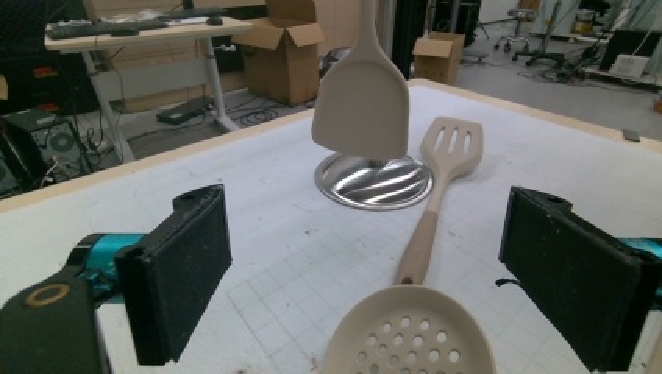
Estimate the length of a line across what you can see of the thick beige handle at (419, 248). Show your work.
Real span ≈ 2.2 cm
Edge pixels: (407, 245), (431, 251)
Span in pixels = sqrt((431 - 407)^2 + (251 - 245)^2) = 25 px
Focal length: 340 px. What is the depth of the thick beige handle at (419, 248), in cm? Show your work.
Depth = focal length * real span / span in pixels = 340 * 2.2 / 25 = 29.9 cm
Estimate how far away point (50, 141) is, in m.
1.38
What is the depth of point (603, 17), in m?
3.48
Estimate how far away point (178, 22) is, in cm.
156.9
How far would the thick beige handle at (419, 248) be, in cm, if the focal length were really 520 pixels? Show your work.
Depth = focal length * real span / span in pixels = 520 * 2.2 / 25 = 45.8 cm
